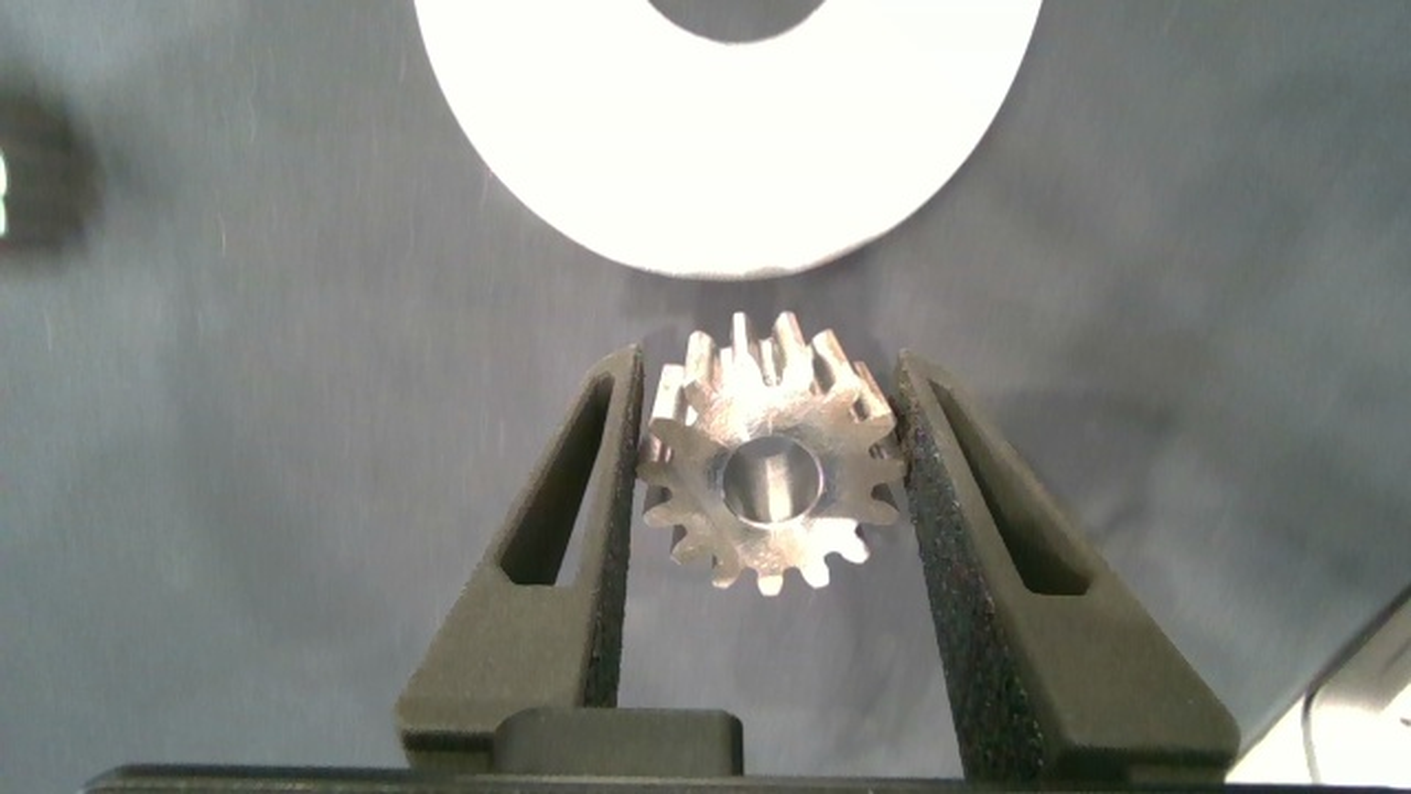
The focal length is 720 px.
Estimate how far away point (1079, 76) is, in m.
0.166
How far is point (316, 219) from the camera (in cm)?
16.9
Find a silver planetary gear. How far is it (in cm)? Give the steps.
Pixel: (768, 486)
Endpoints: (649, 430), (899, 476)
Apparent size = sqrt((899 - 649)**2 + (476 - 430)**2) = 254 px
Real size ~ 4.0 cm
Depth = focal length * real size / apparent size = 720 * 4.0 / 254 = 11.3 cm
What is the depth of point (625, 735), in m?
0.060
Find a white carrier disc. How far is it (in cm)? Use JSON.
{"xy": [728, 153], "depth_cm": 16.1}
